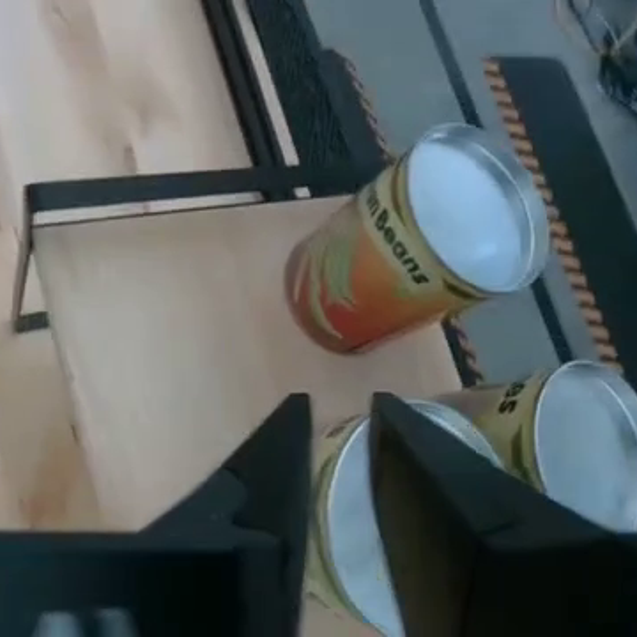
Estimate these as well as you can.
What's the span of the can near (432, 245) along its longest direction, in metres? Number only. 0.114
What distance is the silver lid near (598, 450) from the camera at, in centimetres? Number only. 21.4
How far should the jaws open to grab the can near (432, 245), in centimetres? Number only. 6.1
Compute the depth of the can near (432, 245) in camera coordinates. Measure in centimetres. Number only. 19.9
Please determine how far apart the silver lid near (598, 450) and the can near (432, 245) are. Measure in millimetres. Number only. 102
